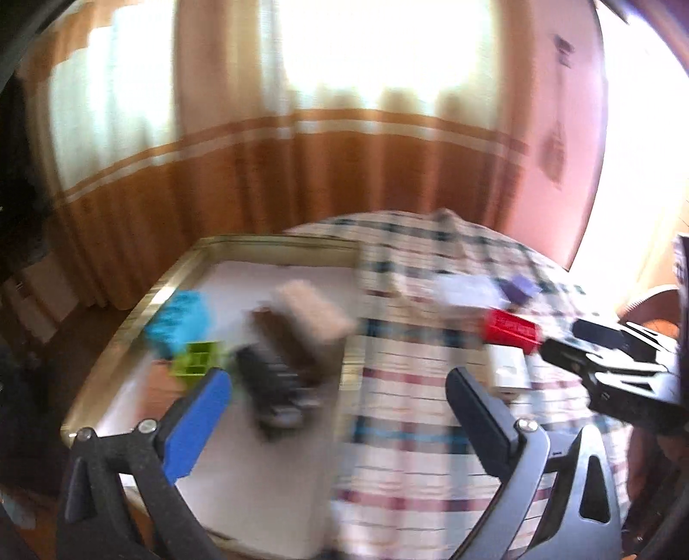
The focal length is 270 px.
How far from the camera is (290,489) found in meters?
0.13

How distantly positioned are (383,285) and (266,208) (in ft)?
1.84

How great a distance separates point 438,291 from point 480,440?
0.699 ft

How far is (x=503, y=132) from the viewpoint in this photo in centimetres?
46.4

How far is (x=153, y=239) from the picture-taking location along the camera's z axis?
2.651ft

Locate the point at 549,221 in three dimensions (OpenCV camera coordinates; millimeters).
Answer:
(799, -275, 720)

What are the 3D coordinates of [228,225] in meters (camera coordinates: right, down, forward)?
(-0.318, -0.202, 0.704)

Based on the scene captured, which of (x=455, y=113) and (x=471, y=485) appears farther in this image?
(x=455, y=113)

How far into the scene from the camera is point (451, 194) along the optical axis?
2.174 feet

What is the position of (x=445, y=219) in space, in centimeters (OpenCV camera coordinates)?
(18.9, -13.1, 42.1)

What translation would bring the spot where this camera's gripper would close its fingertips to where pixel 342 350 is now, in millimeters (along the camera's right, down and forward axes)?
(5, 5, 55)

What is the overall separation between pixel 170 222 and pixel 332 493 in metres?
0.91

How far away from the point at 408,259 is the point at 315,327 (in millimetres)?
216

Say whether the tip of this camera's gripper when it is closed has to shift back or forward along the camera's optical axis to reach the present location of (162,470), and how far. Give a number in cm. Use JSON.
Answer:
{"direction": "back", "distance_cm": 8.4}

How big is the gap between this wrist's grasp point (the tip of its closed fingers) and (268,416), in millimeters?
53

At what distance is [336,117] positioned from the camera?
567mm

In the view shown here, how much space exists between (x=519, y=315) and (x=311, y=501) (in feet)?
0.95

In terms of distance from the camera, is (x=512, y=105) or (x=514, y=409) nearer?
(x=514, y=409)

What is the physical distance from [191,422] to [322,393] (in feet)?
0.41

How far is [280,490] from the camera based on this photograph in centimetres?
13.1

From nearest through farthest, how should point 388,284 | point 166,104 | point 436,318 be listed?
point 436,318 → point 388,284 → point 166,104

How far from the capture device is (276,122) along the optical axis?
55.4cm

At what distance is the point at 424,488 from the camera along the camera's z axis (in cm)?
13.7

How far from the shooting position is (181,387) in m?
0.16

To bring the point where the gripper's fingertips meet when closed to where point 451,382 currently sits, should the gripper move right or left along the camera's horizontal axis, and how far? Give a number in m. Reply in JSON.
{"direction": "right", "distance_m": 0.049}

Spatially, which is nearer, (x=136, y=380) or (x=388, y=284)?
(x=136, y=380)

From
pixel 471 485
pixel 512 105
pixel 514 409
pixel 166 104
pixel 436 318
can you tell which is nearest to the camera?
pixel 471 485
